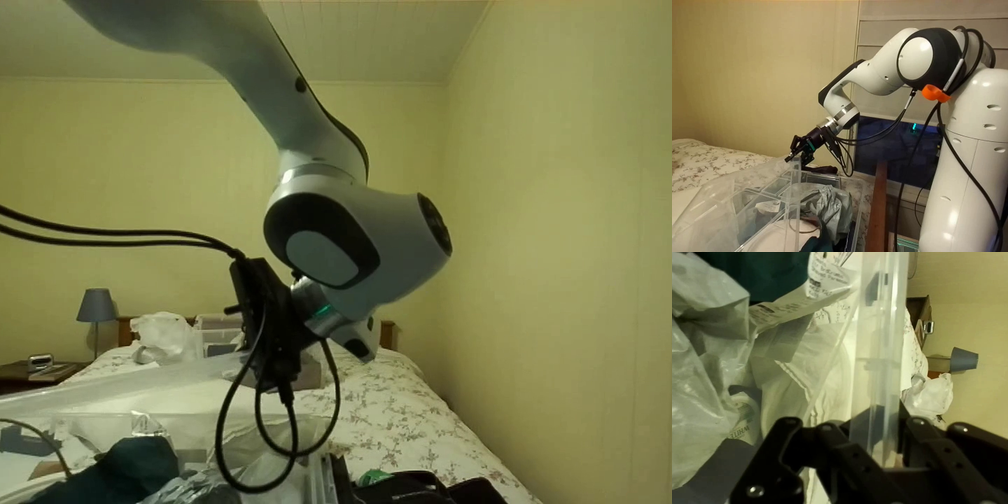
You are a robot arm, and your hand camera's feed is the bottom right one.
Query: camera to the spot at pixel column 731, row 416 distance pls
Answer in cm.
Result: 24.3 centimetres
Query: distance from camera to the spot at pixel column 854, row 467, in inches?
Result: 3.6 inches
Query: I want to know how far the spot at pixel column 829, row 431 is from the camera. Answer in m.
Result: 0.117 metres
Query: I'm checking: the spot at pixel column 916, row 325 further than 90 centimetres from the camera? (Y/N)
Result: Y
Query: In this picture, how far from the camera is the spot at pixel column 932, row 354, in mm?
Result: 2472 millimetres
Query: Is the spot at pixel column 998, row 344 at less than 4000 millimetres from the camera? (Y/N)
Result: Y
